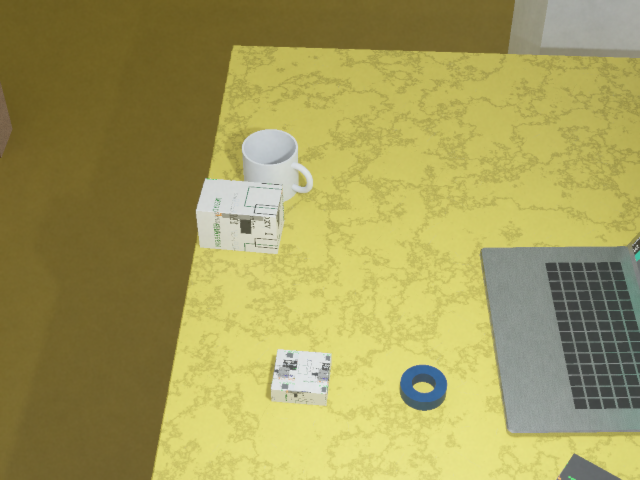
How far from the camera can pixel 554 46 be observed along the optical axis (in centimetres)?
224.7

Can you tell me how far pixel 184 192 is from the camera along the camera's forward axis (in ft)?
10.184

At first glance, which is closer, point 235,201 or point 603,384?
point 603,384

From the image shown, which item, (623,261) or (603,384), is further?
(623,261)

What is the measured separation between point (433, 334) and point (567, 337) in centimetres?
18.5

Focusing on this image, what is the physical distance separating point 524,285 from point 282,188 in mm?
384

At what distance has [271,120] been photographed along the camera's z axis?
1.917 meters

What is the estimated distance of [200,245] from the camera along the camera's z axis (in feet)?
5.586

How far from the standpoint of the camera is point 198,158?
10.509ft

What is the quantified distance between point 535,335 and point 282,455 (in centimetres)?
39.5

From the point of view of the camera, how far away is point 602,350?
1.548 metres

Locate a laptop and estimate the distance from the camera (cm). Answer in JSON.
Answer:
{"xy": [566, 338], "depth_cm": 156.3}

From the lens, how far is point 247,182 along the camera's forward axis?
5.552 ft

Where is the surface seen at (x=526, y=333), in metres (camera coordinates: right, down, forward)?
(0.287, 0.130, 1.571)

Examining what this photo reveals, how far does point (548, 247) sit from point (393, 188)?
26.7 cm

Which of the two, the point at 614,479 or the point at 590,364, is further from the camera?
the point at 590,364

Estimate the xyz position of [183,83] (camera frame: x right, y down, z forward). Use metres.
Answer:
(-0.417, -0.478, 3.446)

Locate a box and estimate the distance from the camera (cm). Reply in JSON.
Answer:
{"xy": [301, 377], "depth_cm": 149.9}

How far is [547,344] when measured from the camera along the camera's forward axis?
155.7 centimetres
